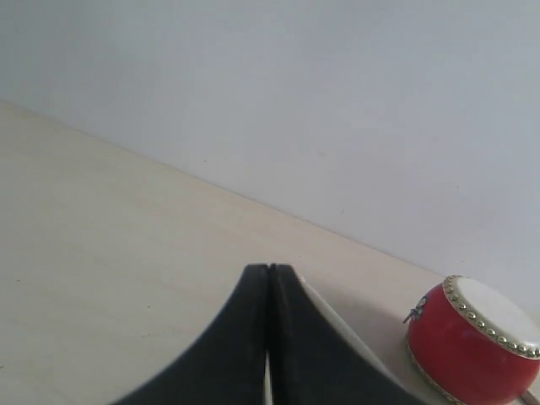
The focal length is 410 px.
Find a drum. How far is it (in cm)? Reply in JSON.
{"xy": [472, 350], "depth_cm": 44.1}
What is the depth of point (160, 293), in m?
0.425
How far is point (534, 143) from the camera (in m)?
0.670
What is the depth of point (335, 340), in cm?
7.9
